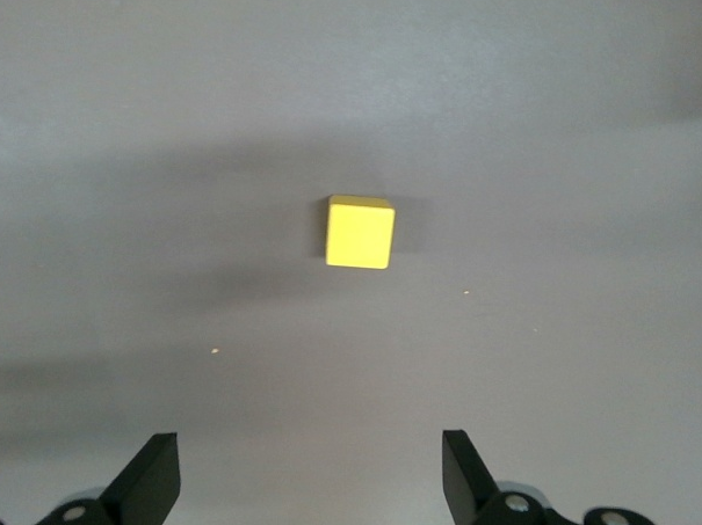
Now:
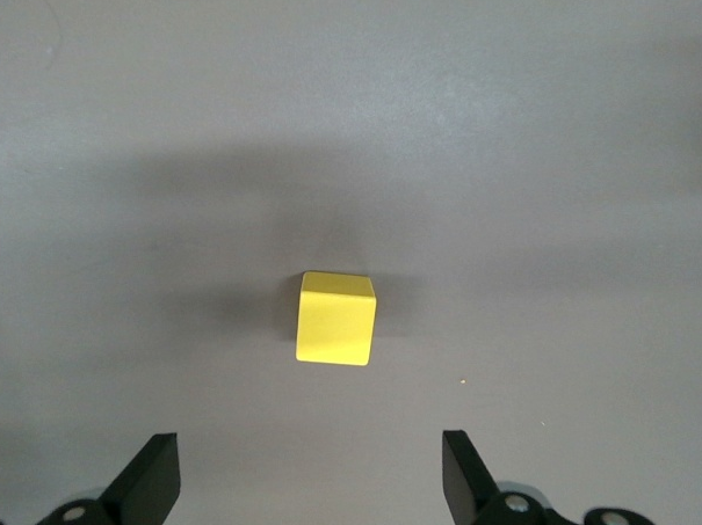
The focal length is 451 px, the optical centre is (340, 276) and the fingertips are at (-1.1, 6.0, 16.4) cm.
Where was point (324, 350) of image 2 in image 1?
[349, 255]
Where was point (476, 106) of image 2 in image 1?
[477, 47]
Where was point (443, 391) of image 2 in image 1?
[450, 300]
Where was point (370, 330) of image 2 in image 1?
[389, 238]
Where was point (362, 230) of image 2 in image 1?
[379, 157]
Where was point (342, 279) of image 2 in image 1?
[363, 199]
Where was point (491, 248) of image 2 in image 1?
[491, 173]
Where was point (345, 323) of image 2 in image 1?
[367, 232]
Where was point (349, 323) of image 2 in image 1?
[371, 232]
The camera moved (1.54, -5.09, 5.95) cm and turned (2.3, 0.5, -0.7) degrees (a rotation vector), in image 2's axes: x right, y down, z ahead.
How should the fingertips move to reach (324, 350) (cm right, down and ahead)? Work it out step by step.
In image 1: (349, 255)
Lens distortion: small
Corrected for the turn = (349, 255) rotated by (-2.3, -0.5, 0.7) degrees = (345, 273)
Parallax in y = 273 - 350 = -77 px
Pixels from centre = 273 - 276 = -3 px
Depth = (focal length * move down - pixels from centre * move ahead) / parallax = (451 * (-5.09) - (-3) * 5.95) / (-77) = (-2295.59 - (-17.85)) / (-77) = -2277.74 / (-77) = 29.6 cm
Right of the camera = (x - centre x) * depth / focal length = (324 - 340) * 29.6 / 451 = -1.1 cm
Down from the camera = (y - centre y) * depth / focal length = (350 - 276) * 29.6 / 451 = 4.9 cm
From the fingertips = (right, down, depth) - fingertips = (-1.1, 4.9, 29.6) - (-1.1, 6.0, 16.4) = (0.0, -1.1, 13.2) cm
Between the fingers? no
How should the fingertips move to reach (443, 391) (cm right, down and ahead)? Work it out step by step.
In image 1: (450, 300)
Lens distortion: small
Corrected for the turn = (450, 300) rotated by (-2.3, -0.5, 0.7) degrees = (446, 319)
Parallax in y = 319 - 391 = -72 px
Pixels from centre = 319 - 276 = 43 px
Depth = (focal length * move down - pixels from centre * move ahead) / parallax = (451 * (-5.09) - 43 * 5.95) / (-72) = (-2295.59 - 255.85) / (-72) = -2551.44 / (-72) = 35.4 cm
Right of the camera = (x - centre x) * depth / focal length = (443 - 340) * 35.4 / 451 = 8.1 cm
Down from the camera = (y - centre y) * depth / focal length = (391 - 276) * 35.4 / 451 = 9.0 cm
From the fingertips = (right, down, depth) - fingertips = (8.1, 9.0, 35.4) - (-1.1, 6.0, 16.4) = (9.2, 3.0, 19.0) cm
Between the fingers? no
